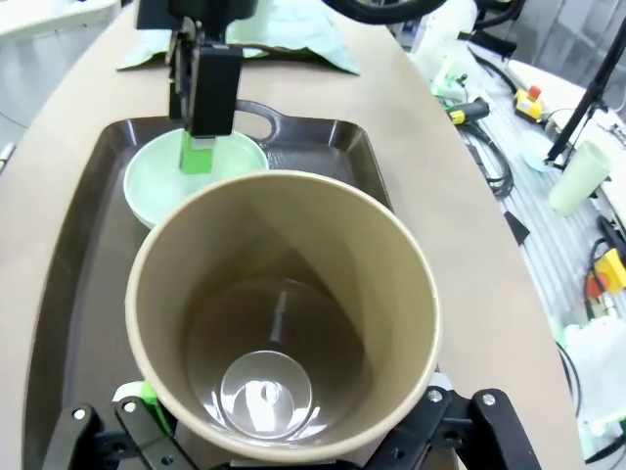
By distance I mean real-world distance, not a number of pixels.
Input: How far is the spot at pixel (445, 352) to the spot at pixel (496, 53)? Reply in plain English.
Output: The direct distance between the spot at pixel (445, 352) and the spot at pixel (496, 53) works out to 2449 mm.
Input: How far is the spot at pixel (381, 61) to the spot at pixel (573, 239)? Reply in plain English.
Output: The direct distance between the spot at pixel (381, 61) and the spot at pixel (573, 239) works out to 517 mm.
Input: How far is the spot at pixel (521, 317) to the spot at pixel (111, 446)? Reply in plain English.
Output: The direct distance between the spot at pixel (521, 317) and the spot at pixel (111, 446) works out to 338 mm.
